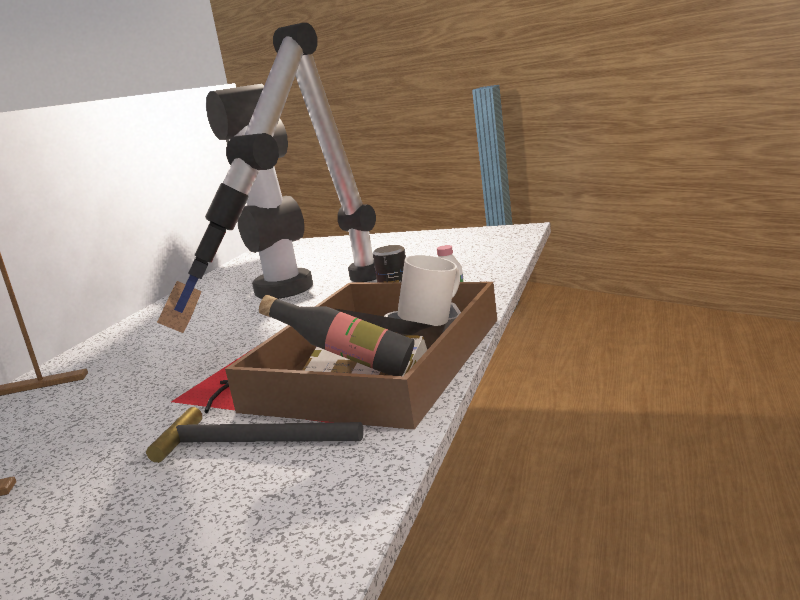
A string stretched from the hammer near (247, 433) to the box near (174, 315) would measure 33 cm.
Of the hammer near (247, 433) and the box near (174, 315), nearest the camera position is the hammer.
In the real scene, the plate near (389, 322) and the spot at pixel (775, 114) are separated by 243 cm, point to point.
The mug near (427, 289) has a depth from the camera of 110 cm.
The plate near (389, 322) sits 105 cm from the camera.
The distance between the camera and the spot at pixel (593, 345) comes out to 304 cm.
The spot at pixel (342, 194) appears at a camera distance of 156 cm.
